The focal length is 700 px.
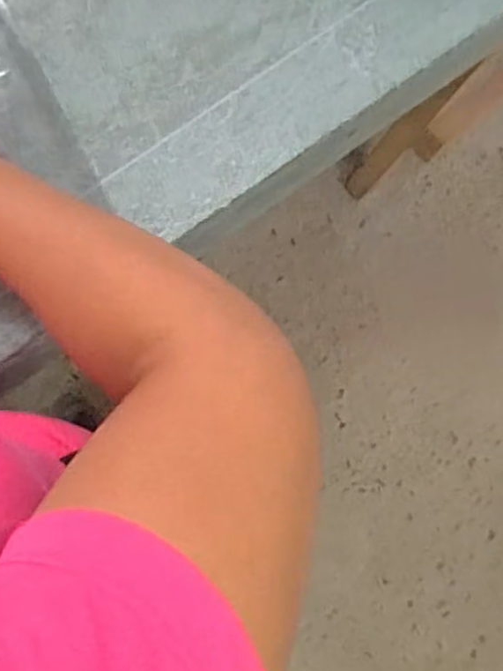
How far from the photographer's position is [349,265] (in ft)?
4.402

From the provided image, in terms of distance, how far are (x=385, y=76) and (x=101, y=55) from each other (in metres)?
0.207

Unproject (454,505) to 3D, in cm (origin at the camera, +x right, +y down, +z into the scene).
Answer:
(35.2, 28.8, 129.8)

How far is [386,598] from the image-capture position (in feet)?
4.247

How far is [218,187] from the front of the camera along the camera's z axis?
47.5 cm

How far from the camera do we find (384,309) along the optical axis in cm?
133.3

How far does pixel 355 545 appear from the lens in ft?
4.266

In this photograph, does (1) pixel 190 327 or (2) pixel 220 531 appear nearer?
(2) pixel 220 531

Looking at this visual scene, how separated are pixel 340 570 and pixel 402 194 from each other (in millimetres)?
696

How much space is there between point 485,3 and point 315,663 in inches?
44.41

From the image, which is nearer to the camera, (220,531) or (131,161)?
(220,531)

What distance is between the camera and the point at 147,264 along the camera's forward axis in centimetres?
28.7

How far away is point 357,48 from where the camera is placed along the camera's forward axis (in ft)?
1.598

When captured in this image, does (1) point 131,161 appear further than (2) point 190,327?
Yes

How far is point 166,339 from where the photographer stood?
0.264 metres

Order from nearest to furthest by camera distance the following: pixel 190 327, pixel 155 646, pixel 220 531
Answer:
pixel 155 646
pixel 220 531
pixel 190 327

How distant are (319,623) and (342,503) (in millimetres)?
203

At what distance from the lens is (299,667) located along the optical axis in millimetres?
1282

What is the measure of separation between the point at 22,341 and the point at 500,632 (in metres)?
1.114

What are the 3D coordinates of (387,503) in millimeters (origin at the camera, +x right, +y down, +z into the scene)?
(237, 287, 1302)

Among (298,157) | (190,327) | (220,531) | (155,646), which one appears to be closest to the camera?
(155,646)

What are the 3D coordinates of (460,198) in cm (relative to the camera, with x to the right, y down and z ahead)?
(40.1, -27.1, 135.1)

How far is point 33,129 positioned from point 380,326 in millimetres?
937
